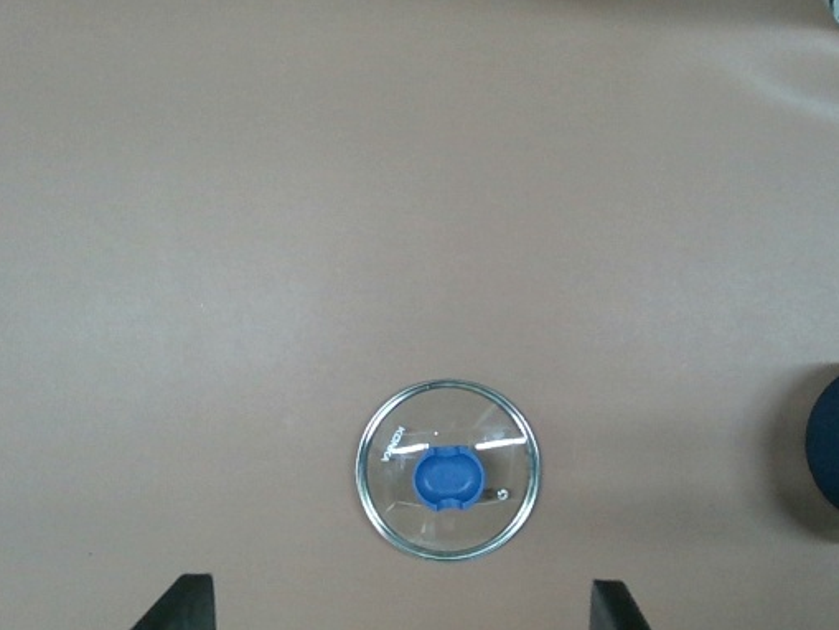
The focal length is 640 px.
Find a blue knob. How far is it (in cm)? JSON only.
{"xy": [447, 475], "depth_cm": 55.2}
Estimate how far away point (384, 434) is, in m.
0.607
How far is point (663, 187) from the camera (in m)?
0.613
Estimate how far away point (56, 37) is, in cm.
60.1
